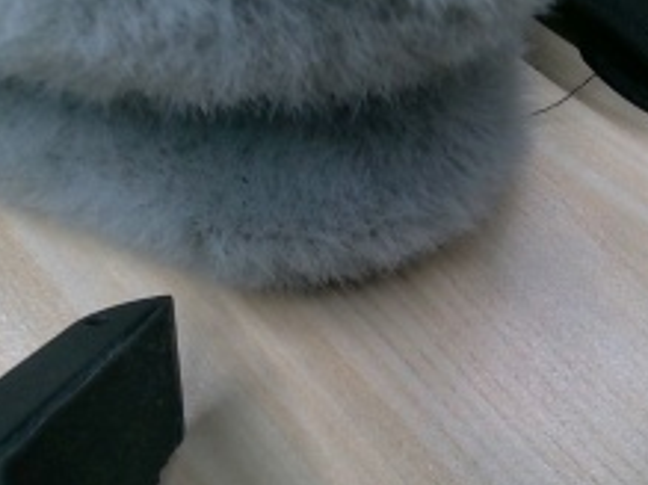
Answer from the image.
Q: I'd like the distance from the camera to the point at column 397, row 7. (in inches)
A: Estimated at 3.0 in.
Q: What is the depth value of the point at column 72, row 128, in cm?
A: The camera is 11.8 cm from the point at column 72, row 128.
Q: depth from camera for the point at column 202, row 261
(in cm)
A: About 11.1 cm from the camera.
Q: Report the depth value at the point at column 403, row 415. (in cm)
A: The camera is 9.8 cm from the point at column 403, row 415.
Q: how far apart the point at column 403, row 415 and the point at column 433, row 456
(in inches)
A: About 0.3 in, straight-line.
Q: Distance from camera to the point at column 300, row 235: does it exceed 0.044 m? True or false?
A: True
